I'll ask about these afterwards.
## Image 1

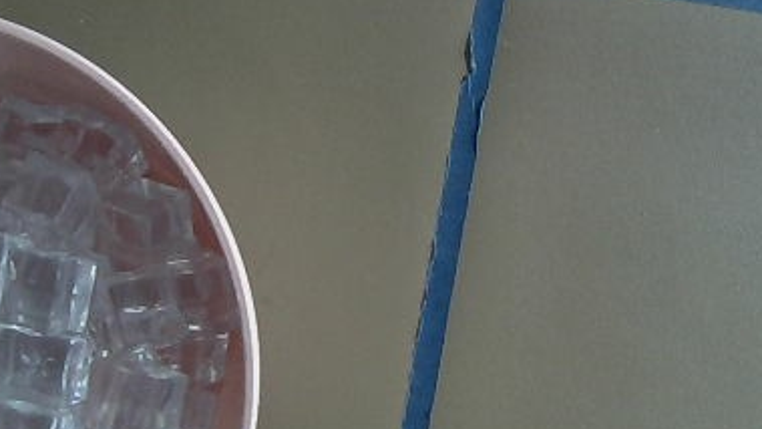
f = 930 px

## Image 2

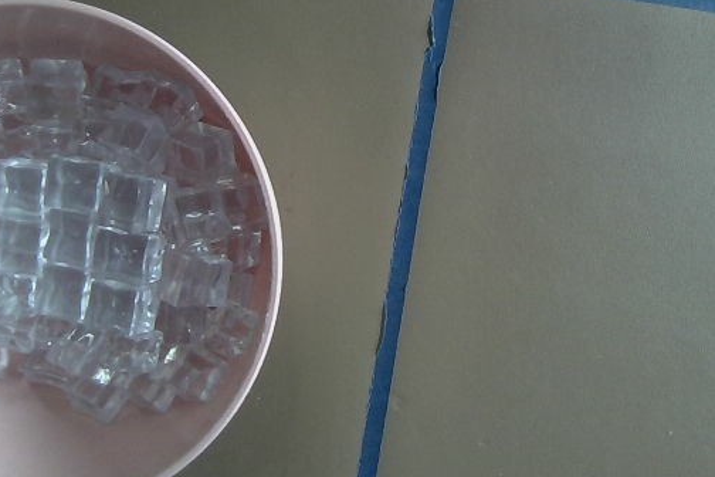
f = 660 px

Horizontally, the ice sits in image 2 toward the left.
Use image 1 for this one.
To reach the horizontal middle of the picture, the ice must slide right.
